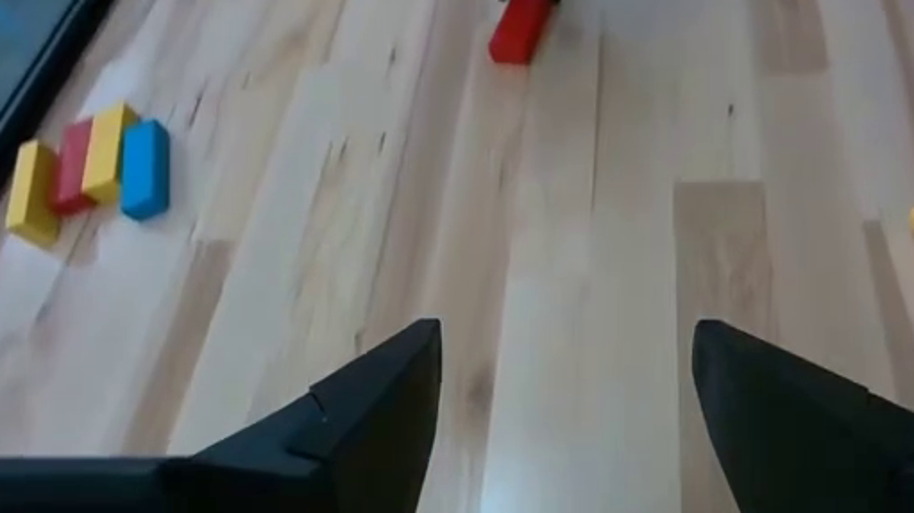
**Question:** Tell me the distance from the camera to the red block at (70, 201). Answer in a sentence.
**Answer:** It's 395 mm away.

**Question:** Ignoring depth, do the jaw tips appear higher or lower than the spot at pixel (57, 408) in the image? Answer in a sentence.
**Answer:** The jaw tips are higher in the image.

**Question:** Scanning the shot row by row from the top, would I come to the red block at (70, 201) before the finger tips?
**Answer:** Yes.

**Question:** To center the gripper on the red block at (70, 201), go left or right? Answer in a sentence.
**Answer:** I'm going with left.

